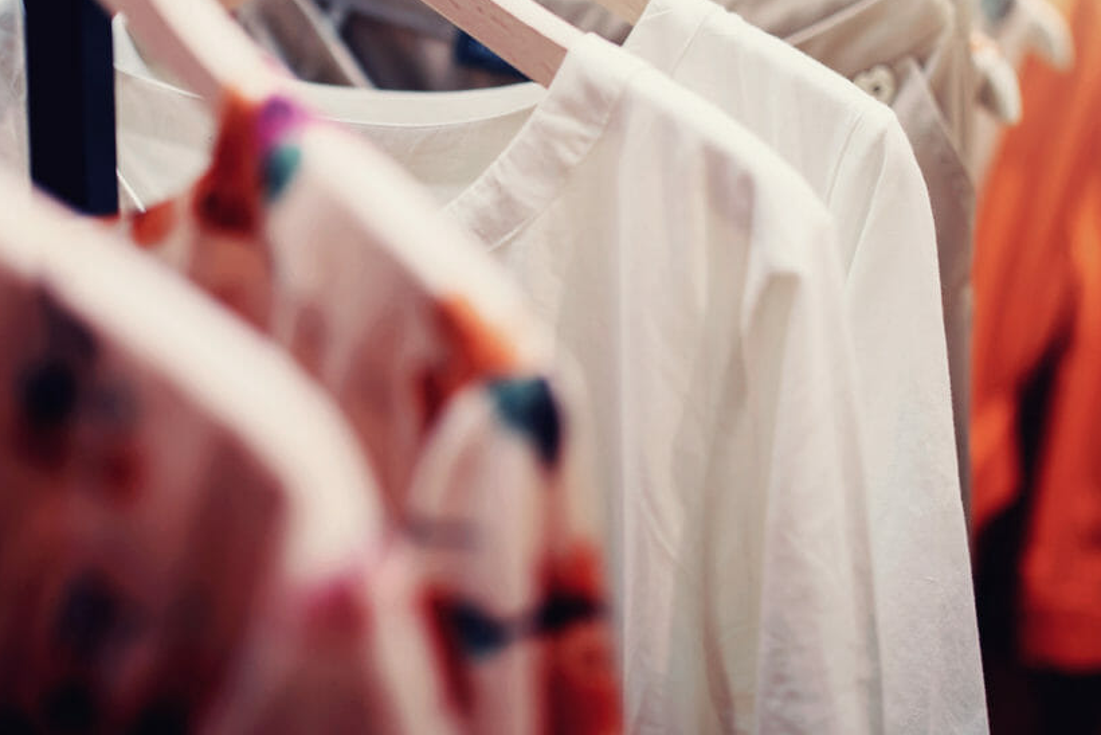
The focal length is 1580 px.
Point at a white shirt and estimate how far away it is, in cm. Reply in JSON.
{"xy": [647, 346], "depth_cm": 73.2}
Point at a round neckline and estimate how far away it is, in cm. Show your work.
Position in the image: (516, 163)
Edge pixels: (116, 65), (594, 137)
Size in the image = sqrt((594 - 116)**2 + (137 - 65)**2) = 483 px
Physical size ~ 23.1 cm
Depth = focal length * physical size / size in the image = 1580 * 23.1 / 483 = 75.6 cm
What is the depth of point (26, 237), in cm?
49.4
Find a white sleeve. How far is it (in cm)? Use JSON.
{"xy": [909, 461], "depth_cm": 76.2}
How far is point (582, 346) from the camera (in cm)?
79.1
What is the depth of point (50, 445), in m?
0.509
